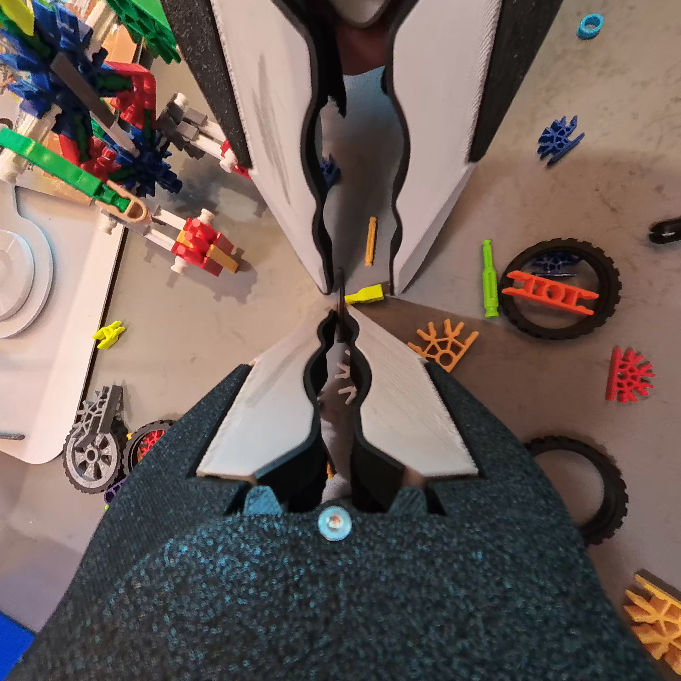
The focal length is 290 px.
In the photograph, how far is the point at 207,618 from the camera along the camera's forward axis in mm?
41

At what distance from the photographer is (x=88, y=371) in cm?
18.5

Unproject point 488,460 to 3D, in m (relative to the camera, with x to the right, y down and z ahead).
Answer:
(0.034, 0.028, 0.066)

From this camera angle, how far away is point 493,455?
6.7cm

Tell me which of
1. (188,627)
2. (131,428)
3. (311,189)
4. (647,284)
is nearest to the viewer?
(188,627)

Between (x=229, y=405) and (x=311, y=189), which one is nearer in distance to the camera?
(x=229, y=405)

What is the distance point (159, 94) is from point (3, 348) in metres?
0.202

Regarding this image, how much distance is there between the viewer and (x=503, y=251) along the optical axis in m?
0.139

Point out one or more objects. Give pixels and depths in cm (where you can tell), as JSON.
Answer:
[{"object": "white board", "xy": [44, 368], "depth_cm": 18.9}, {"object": "white snowflake connector", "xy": [348, 390]}, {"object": "empty tyre", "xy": [586, 490], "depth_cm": 12.5}, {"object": "small orange rod", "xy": [370, 241], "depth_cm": 14.9}, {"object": "green rod", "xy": [489, 278], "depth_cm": 13.4}, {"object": "red connector", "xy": [626, 376], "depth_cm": 12.2}]

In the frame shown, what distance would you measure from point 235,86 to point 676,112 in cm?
18.7

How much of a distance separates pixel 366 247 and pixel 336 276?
2.2 centimetres

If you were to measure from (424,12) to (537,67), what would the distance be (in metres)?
0.119

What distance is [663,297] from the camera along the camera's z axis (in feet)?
0.407

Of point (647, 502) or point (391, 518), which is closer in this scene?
point (391, 518)

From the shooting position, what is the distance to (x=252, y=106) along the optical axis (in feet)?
0.286

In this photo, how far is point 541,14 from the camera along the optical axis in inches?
2.60

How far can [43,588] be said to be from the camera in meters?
0.182

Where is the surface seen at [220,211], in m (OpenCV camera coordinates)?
(-0.073, -0.078, 0.173)
